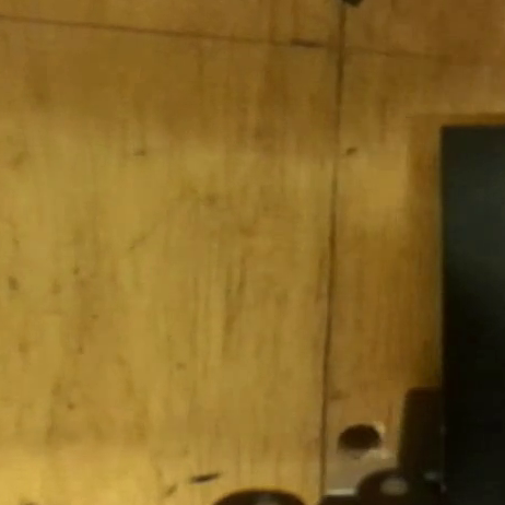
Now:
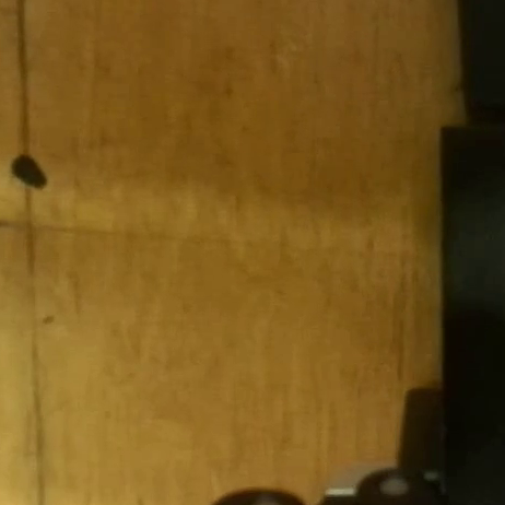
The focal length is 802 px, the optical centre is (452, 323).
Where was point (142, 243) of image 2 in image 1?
[454, 67]
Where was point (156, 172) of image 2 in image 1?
out of view
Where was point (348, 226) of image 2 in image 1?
out of view
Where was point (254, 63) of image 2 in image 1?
out of view
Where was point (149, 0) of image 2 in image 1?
out of view
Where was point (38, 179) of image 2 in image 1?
out of view
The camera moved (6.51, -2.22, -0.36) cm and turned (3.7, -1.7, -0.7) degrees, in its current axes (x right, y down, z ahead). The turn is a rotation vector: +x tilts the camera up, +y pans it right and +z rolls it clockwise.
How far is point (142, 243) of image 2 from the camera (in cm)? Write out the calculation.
In image 1: (454, 67)
Lens distortion: small
With the camera's turn undone = (454, 67) rotated by (-3.7, 1.7, 0.7) degrees = (480, 123)
Parallax in x = 480 − 142 = 338 px
Pixels from centre = 480 − 452 = 28 px
Depth = (focal length × move right − pixels from centre × move ahead) / parallax = (802 × 6.51 − 28 × (-0.36)) / 338 = (5221.02 − (-10.08)) / 338 = 5231.1 / 338 = 15.5 cm
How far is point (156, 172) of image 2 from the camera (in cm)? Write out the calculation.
In image 1: out of view, so can't triangulate
Depth ≈ 15.1 cm
